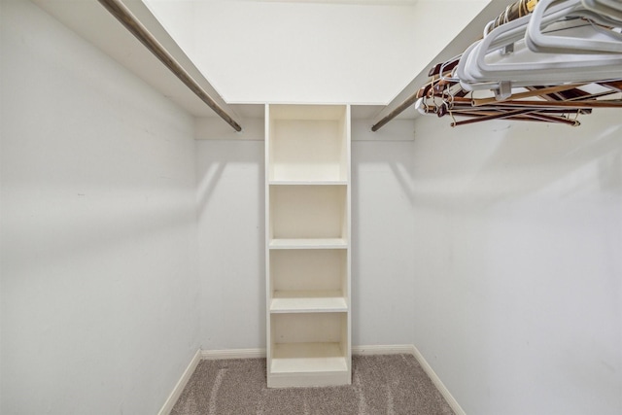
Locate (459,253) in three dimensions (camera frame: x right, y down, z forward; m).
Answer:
(0.79, 0.24, 1.36)

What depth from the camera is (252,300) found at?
188cm

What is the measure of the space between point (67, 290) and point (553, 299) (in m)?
1.61

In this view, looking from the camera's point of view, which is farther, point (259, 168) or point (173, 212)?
point (259, 168)

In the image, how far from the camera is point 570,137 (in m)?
0.80

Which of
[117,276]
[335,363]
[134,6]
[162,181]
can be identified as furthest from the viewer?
[335,363]

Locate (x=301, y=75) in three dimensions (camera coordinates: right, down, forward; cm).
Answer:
(-7, -96, 186)

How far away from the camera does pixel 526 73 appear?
0.42 metres

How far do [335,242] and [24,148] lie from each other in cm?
141

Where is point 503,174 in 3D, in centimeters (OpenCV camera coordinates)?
(79, -14, 105)

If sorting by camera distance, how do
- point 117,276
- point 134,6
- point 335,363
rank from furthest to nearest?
point 335,363, point 117,276, point 134,6

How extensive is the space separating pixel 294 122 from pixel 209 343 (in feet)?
5.66

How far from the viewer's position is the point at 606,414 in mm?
721

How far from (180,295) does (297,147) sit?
1.25m

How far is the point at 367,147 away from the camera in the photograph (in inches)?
73.9

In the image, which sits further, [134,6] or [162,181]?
[162,181]

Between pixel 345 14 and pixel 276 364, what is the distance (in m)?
2.48

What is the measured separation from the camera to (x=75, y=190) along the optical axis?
86 cm

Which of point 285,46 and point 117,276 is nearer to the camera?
point 117,276

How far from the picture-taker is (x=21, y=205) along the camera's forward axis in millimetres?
698

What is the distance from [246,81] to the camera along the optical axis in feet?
6.03

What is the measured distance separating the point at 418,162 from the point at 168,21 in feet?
5.91

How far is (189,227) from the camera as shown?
1709mm
